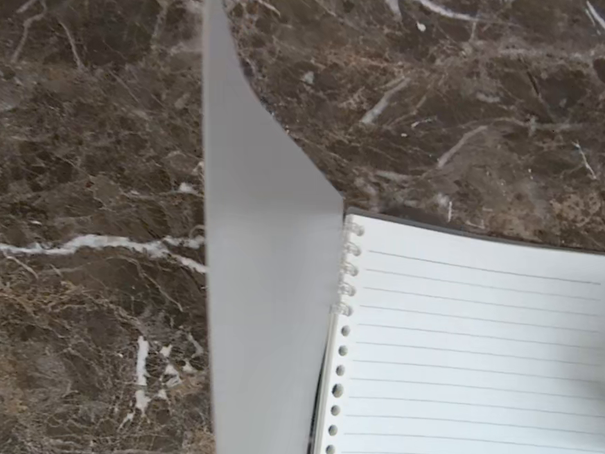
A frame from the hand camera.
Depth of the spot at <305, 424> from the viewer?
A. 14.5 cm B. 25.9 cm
B.
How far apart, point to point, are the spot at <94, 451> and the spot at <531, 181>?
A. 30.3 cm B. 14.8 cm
A.
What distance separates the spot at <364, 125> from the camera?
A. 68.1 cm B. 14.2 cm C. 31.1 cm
C.
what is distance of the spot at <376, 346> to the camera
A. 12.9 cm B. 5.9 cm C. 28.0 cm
C.
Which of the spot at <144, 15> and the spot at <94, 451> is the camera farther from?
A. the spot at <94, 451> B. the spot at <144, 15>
B.
